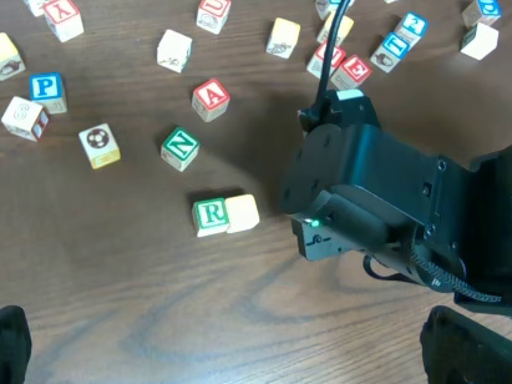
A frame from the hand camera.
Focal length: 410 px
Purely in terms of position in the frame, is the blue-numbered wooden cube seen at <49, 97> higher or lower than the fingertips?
higher
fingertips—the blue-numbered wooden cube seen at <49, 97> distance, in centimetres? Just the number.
37.1
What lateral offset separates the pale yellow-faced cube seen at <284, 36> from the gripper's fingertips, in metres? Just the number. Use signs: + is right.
+0.073
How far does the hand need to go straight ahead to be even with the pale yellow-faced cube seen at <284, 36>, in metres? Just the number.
0.432
